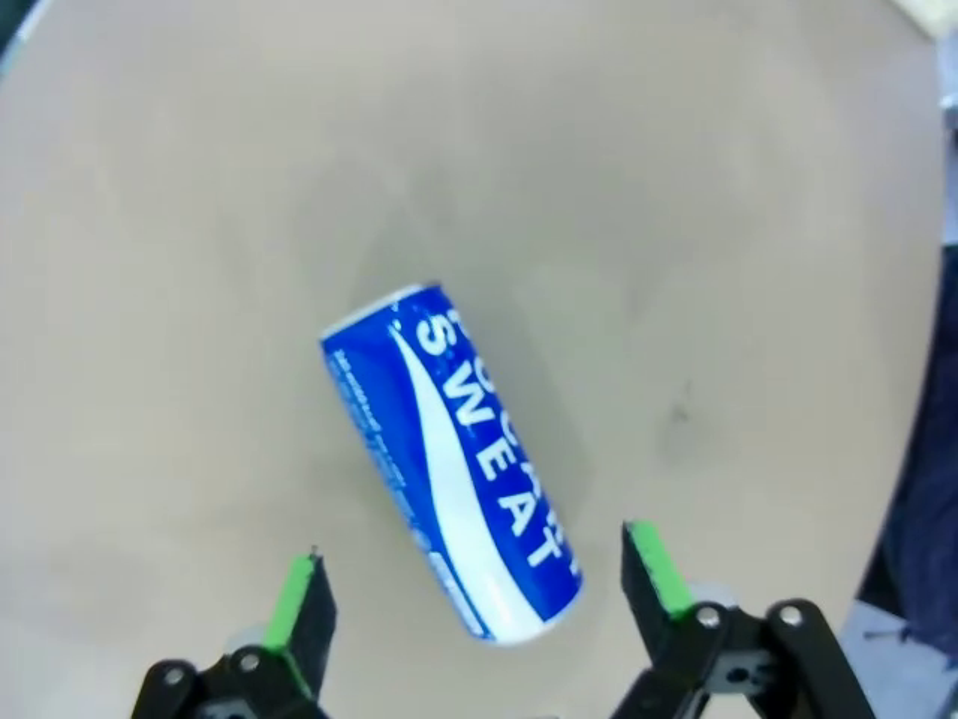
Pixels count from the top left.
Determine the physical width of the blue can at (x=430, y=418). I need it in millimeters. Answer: 48 mm
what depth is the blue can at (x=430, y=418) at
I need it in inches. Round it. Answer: 7 in
